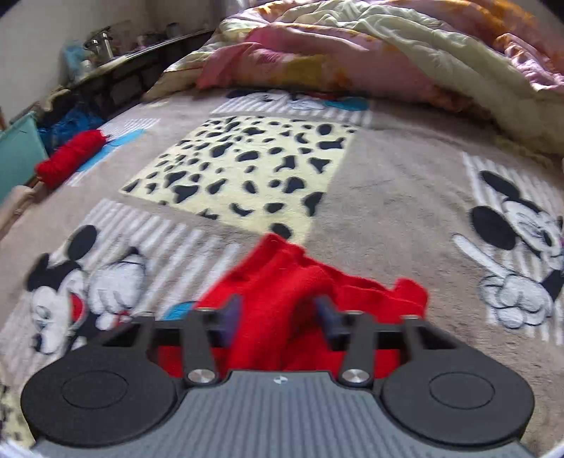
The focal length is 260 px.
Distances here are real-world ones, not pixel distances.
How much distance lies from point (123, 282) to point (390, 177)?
0.314 metres

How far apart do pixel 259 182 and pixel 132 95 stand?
6.291ft

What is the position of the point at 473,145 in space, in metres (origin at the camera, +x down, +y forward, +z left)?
(-0.152, 0.322, -0.318)

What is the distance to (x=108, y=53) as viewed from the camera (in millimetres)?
1001

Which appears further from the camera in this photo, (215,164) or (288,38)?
(288,38)

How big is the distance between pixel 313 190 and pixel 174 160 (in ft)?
0.784

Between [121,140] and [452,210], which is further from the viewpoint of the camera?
[121,140]

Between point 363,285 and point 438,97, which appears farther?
point 438,97

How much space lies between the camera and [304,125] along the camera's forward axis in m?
0.401

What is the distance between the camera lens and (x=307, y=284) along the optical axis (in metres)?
0.155

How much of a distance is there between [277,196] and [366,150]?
148 mm

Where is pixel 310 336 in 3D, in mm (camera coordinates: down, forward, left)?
(57, 145, -18)

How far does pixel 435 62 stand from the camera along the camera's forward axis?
0.346 meters

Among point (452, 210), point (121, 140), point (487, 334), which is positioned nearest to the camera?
point (487, 334)

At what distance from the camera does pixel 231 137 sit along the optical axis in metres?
0.400

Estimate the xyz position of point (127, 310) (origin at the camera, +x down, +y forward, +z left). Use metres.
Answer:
(0.066, 0.204, 0.138)

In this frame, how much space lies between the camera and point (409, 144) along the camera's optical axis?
33.4cm

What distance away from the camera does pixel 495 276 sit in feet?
0.588

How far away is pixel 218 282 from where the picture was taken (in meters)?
0.208

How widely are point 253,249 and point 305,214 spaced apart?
0.070 metres

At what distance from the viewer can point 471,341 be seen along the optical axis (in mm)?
149

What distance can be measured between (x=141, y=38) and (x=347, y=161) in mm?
1867

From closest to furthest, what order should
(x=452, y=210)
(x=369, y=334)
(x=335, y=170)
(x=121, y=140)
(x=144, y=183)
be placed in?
(x=369, y=334) < (x=452, y=210) < (x=335, y=170) < (x=144, y=183) < (x=121, y=140)
